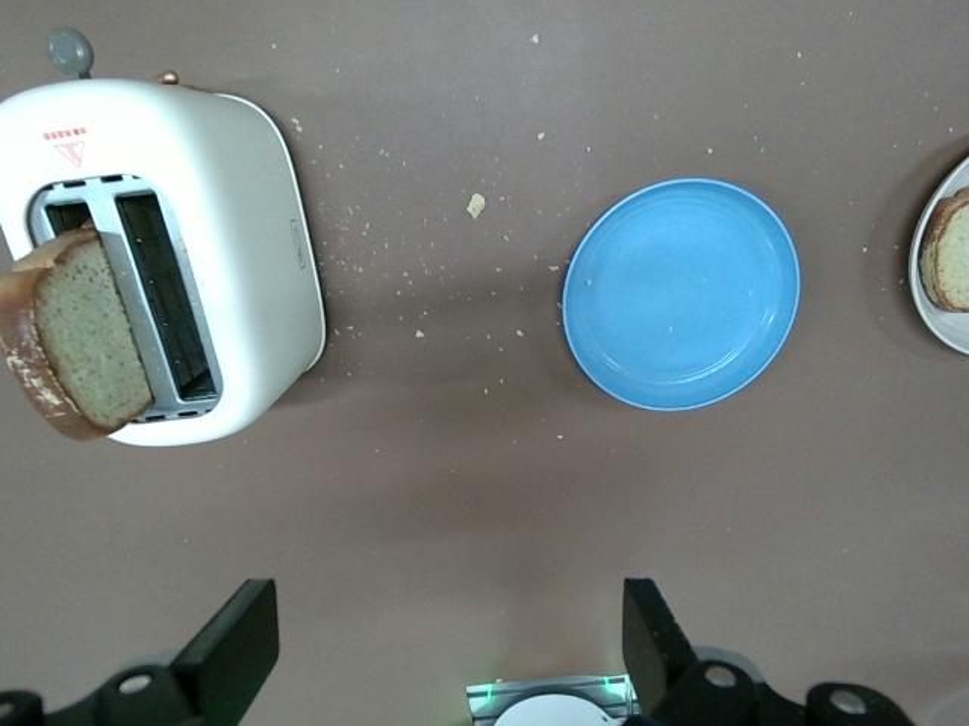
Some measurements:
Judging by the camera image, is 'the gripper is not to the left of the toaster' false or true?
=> true
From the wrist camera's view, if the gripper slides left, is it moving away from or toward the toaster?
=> toward
